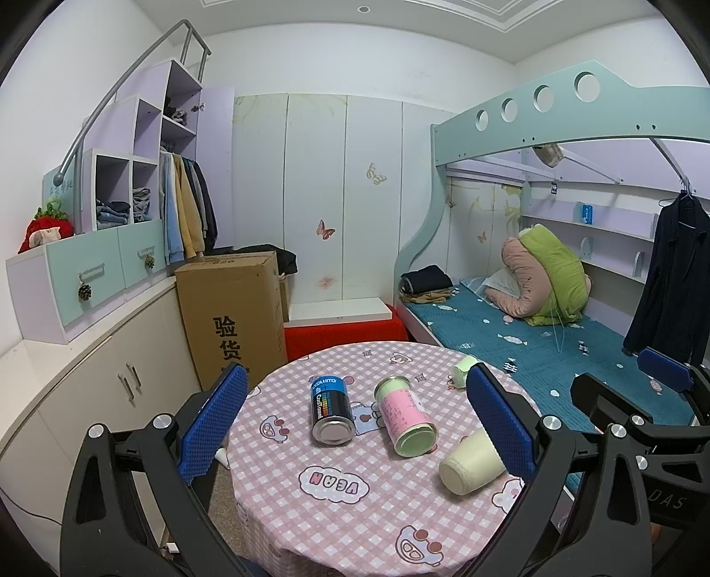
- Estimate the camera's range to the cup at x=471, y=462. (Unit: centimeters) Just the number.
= 26.3
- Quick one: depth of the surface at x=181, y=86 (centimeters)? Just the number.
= 111.9
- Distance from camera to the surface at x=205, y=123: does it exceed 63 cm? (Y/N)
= Y
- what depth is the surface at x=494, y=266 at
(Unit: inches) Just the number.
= 83.1
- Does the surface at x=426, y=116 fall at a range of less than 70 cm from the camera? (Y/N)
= N
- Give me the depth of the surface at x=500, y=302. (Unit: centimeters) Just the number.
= 162.3
